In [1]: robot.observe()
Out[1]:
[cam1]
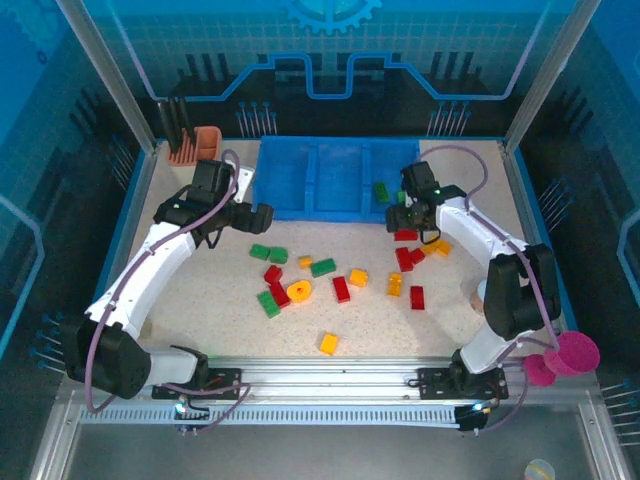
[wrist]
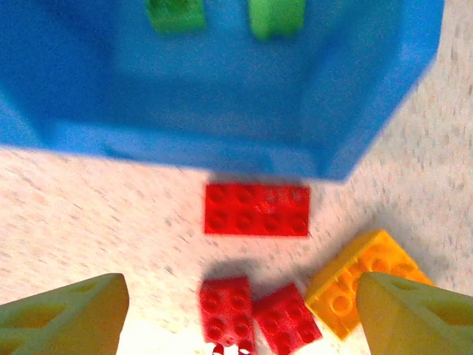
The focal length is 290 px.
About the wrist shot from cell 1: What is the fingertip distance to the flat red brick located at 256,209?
0.082m

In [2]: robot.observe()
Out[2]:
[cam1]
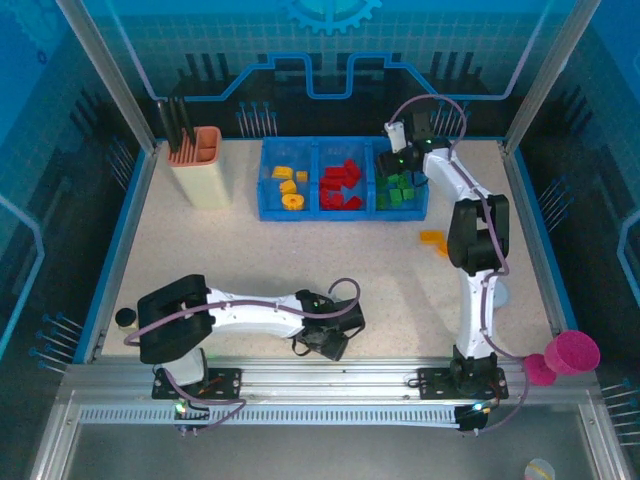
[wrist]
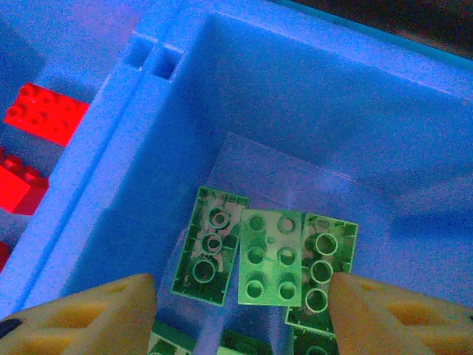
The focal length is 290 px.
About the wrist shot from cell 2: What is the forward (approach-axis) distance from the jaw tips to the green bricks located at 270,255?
0.044m

